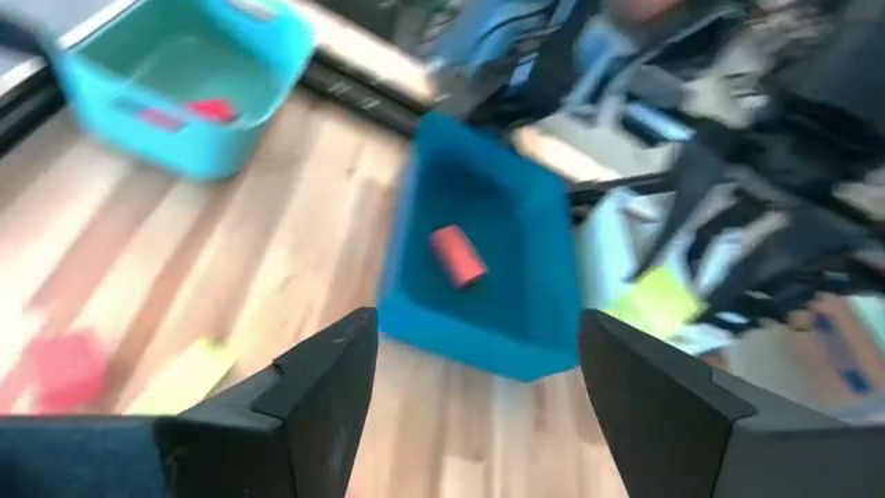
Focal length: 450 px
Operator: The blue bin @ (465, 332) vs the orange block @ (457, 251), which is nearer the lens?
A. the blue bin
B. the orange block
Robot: A
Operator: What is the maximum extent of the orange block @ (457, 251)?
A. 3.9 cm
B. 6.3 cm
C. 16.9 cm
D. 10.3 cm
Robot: B
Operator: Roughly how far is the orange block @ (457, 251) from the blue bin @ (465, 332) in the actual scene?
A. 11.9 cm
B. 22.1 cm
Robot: A
